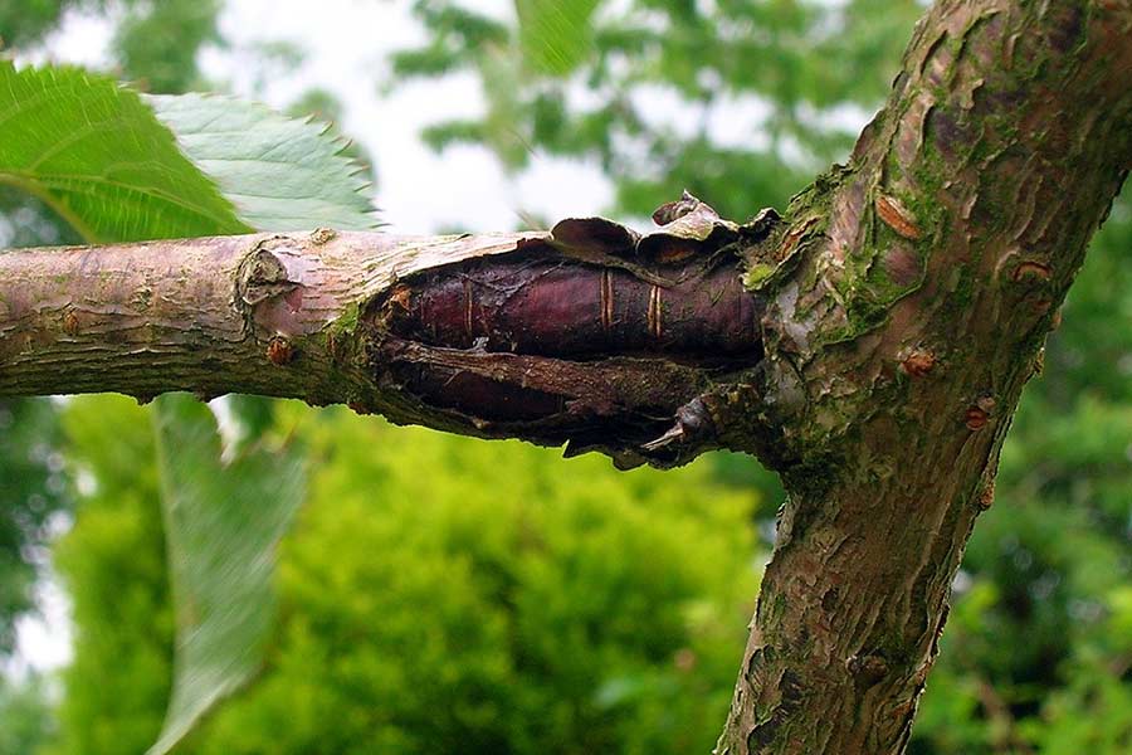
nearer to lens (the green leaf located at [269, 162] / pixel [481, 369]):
Pixel [481, 369].
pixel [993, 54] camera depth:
12 inches.
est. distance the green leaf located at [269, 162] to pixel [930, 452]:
6 inches.
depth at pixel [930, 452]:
13 inches.
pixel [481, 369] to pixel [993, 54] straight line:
4 inches.
